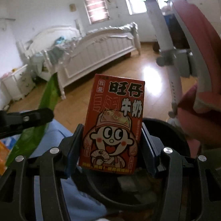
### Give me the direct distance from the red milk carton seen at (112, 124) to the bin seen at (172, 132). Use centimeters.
Approximately 27.2 centimeters.

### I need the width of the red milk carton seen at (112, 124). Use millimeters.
Around 49 millimeters across.

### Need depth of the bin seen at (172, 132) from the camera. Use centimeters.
The bin seen at (172, 132) sits about 30.1 centimeters away.

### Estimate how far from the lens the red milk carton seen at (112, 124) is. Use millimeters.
It's about 103 millimeters away.

